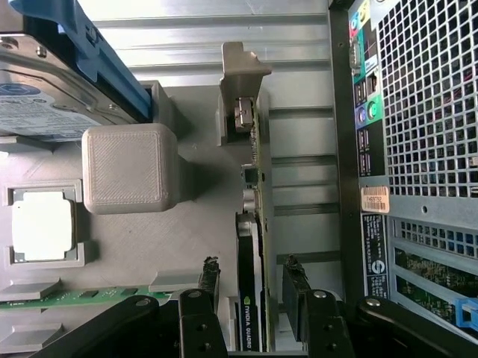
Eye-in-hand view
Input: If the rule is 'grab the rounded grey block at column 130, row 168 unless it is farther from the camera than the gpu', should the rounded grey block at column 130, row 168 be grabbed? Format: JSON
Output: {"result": "yes"}
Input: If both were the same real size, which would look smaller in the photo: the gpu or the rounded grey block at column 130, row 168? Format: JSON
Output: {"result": "the gpu"}
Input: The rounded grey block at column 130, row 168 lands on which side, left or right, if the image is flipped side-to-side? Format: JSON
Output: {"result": "right"}
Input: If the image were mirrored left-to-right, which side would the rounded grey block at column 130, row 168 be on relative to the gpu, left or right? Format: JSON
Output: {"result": "right"}
